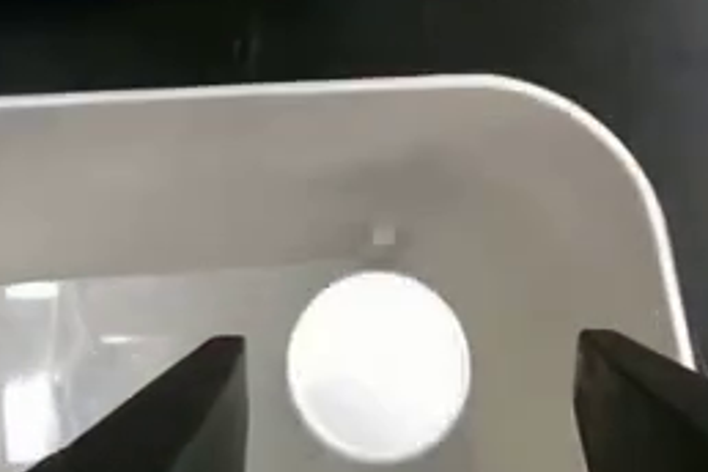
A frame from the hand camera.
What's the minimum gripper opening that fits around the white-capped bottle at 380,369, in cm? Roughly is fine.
3 cm

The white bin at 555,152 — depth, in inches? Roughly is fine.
5 in

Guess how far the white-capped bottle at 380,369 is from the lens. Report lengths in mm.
126 mm

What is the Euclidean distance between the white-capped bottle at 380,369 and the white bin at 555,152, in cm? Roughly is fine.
4 cm

